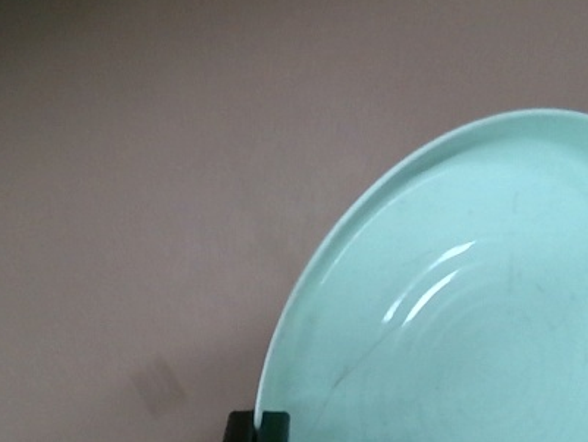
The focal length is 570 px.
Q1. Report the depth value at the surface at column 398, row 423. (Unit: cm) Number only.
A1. 17.3

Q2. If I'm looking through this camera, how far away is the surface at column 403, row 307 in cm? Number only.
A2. 16.7

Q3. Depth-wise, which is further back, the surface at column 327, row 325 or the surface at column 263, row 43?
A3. surface at column 263, row 43

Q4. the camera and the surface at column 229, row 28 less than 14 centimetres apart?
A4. No

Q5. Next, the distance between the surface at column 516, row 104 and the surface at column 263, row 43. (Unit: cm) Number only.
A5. 14.5

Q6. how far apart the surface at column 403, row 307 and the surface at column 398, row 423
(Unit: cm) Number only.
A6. 3.7

